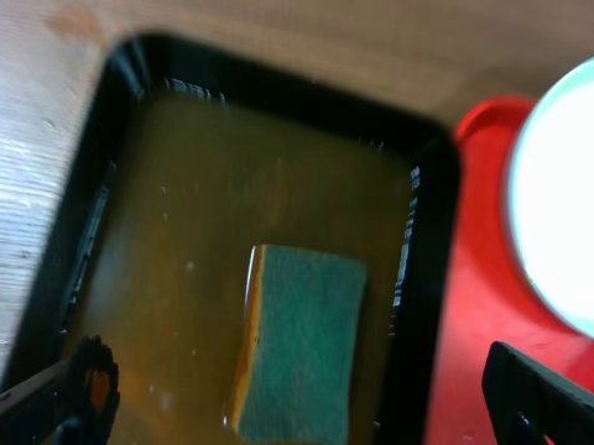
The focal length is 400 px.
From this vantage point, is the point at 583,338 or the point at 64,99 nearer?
the point at 64,99

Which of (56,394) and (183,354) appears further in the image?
(183,354)

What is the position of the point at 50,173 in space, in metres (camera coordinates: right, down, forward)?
(-0.125, -0.025, 0.204)

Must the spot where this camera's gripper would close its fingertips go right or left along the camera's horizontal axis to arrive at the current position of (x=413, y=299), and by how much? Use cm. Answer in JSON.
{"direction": "right", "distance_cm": 6.6}

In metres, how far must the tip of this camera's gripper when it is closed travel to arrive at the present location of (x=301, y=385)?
0.10

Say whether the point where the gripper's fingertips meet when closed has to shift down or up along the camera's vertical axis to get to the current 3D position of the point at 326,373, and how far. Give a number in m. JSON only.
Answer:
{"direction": "down", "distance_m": 0.038}

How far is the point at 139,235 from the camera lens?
0.21 m

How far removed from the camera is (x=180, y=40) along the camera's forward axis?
187 mm

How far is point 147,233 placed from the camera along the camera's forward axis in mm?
209

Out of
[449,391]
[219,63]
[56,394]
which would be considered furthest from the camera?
[449,391]

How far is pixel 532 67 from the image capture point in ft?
0.94

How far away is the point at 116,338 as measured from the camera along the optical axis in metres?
0.20

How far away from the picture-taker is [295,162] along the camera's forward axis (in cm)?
23.1

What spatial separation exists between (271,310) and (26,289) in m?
0.12

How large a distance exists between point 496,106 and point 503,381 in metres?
0.21

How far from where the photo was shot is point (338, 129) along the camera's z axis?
233 millimetres

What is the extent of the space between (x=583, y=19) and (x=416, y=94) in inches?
6.54

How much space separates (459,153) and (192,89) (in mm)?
149

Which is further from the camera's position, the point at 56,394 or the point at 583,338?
the point at 583,338

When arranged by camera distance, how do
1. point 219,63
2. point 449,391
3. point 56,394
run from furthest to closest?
point 449,391
point 219,63
point 56,394

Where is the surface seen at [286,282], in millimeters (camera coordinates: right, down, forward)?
(-5, 29, 193)

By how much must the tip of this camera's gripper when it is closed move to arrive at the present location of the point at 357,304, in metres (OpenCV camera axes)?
(0.030, 0.007, 0.103)

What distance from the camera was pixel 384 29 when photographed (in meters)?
0.26

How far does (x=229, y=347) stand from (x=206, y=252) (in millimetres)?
51

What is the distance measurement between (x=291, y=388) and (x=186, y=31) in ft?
0.66

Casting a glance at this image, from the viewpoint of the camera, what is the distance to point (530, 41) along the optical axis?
288 millimetres

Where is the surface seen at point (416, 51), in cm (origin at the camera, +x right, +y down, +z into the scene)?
(7.9, -11.3, 26.4)
